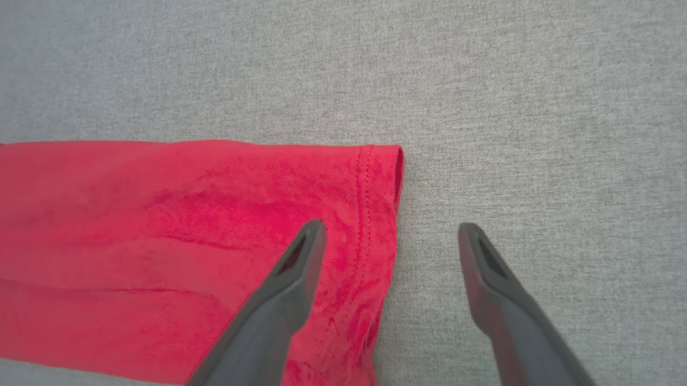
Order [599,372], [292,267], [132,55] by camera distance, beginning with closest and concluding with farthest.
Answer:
1. [292,267]
2. [599,372]
3. [132,55]

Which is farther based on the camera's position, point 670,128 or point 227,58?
point 227,58

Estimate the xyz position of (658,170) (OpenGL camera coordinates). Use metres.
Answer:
(0.134, 0.010, -0.128)

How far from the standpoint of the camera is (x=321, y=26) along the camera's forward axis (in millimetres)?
195

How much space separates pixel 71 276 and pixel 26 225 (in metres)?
0.054

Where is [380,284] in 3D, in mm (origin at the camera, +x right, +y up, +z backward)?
(17, -41, -150)

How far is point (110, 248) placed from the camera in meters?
0.197

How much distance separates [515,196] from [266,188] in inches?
4.62

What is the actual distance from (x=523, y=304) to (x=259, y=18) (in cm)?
21.3

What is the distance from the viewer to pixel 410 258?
0.155 metres

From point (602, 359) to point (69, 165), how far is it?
306 mm

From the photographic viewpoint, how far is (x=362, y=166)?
15.0 cm

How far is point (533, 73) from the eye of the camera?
0.497 feet

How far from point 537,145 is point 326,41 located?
0.125 meters

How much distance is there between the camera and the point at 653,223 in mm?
125

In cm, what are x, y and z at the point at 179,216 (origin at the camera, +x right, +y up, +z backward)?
(-8.8, -1.3, -18.9)

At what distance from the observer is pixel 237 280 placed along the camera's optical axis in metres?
0.171

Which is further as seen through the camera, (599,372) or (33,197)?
(33,197)

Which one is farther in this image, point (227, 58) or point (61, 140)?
point (61, 140)

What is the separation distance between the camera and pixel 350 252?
157mm

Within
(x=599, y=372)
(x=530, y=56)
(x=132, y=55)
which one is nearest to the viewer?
(x=599, y=372)

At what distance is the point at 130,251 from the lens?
0.192 metres

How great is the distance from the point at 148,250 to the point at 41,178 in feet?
0.346
